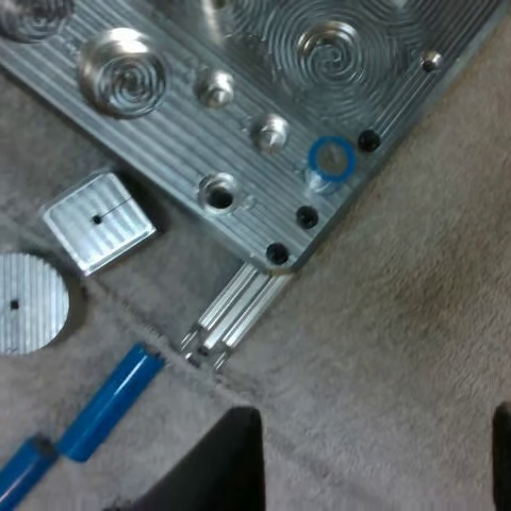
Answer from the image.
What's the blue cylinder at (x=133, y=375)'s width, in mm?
18 millimeters
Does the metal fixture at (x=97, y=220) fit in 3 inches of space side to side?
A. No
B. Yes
B
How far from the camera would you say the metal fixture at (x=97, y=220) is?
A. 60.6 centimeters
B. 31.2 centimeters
B
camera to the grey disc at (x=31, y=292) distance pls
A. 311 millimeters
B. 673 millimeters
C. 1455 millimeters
A
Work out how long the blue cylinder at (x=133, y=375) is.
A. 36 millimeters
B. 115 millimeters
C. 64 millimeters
C
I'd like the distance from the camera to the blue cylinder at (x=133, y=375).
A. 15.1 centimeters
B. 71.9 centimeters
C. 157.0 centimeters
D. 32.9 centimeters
D
